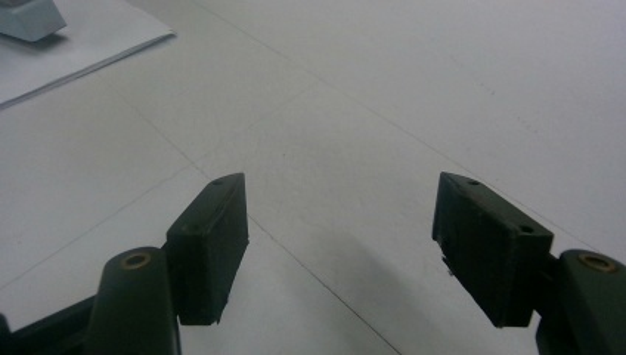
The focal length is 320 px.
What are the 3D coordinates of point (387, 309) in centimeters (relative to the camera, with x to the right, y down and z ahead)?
(2.8, 4.9, 11.8)

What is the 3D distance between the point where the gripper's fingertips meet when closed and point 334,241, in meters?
0.029

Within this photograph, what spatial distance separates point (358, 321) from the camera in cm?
11.5

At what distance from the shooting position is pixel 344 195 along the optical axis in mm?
147

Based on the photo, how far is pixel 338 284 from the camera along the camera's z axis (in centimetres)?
12.2

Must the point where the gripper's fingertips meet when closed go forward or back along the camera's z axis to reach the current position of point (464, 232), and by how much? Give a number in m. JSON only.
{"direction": "back", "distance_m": 0.030}

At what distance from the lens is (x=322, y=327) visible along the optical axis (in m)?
0.112

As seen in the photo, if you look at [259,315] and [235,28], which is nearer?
[259,315]

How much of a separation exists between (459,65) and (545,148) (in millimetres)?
78

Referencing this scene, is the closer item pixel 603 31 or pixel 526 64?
pixel 526 64

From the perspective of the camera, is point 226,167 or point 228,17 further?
point 228,17

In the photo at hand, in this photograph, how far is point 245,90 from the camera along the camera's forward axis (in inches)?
7.22

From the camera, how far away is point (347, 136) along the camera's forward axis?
169 millimetres

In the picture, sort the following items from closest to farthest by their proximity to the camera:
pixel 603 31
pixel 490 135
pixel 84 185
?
pixel 84 185, pixel 490 135, pixel 603 31

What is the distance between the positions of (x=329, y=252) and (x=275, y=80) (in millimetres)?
111

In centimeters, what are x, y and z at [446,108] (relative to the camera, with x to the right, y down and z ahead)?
(7.9, -4.0, 18.9)

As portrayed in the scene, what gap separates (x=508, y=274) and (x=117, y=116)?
0.588ft

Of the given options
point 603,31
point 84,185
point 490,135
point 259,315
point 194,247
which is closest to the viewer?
point 194,247

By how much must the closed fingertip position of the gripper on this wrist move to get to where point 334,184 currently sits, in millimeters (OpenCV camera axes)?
(1, -3, 38)

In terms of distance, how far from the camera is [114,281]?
59 mm

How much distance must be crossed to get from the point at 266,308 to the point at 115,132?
11.5 centimetres

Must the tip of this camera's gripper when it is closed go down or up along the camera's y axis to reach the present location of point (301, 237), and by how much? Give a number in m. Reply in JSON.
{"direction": "down", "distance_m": 0.018}

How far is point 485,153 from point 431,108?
39 mm

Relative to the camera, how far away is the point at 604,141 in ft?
0.608

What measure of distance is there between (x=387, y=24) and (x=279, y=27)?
0.082 metres

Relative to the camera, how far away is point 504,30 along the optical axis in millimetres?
252

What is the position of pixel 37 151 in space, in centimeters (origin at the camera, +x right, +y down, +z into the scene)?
(-12.7, -1.2, 14.7)
